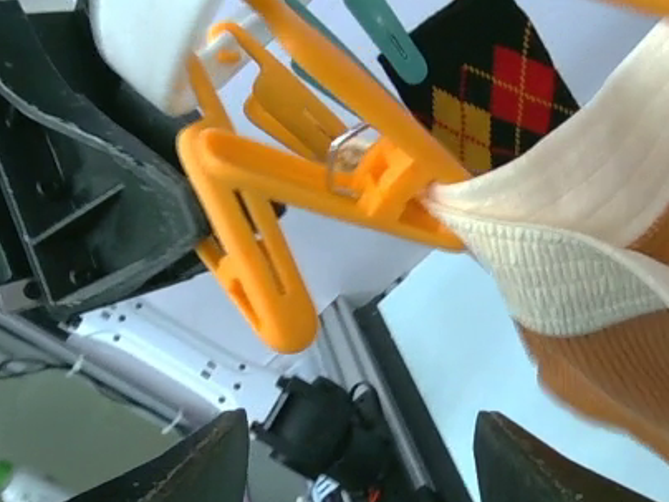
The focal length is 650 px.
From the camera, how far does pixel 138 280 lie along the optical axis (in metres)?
0.20

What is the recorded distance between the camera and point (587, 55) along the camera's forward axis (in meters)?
0.80

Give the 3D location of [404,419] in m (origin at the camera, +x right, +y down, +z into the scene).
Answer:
(0.075, 0.180, 0.670)

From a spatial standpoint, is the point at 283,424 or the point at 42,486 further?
the point at 42,486

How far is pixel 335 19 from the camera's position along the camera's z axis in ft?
2.36

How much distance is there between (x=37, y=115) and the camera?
18.8cm

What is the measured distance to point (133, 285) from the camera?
0.20 m

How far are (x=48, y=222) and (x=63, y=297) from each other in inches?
0.93

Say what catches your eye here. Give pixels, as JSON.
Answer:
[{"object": "teal clip", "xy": [383, 28]}, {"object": "hanging sock", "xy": [499, 62]}]

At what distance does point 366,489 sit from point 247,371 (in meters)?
0.17

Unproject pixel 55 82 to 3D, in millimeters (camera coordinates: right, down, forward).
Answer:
(-79, -48, 194)

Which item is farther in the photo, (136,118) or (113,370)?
(113,370)

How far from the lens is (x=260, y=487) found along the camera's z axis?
749 millimetres

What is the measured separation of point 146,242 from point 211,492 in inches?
3.85

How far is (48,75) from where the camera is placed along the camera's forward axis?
0.20 m

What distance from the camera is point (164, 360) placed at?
0.56 metres

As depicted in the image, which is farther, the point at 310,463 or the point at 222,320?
the point at 222,320

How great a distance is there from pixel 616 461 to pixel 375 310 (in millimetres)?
410
